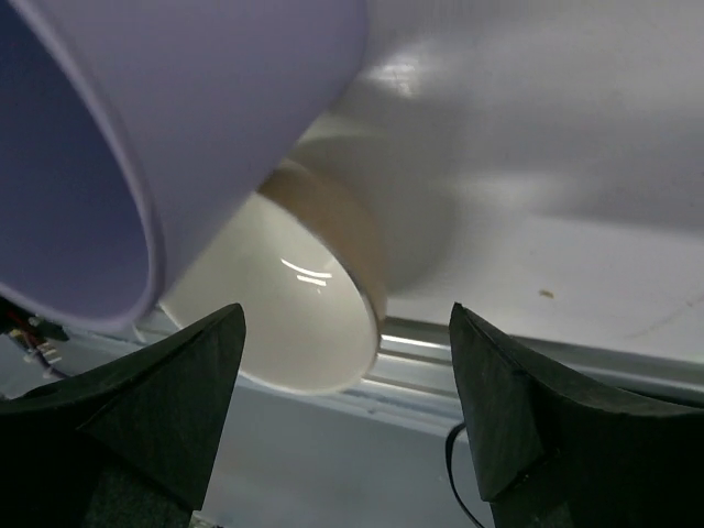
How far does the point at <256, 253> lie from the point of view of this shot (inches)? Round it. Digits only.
10
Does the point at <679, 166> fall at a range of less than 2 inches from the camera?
no
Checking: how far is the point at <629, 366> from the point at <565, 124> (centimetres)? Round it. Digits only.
13
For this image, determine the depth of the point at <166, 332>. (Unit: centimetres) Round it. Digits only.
36
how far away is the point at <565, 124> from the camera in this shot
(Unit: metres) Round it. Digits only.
0.15
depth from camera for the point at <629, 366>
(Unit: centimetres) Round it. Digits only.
21
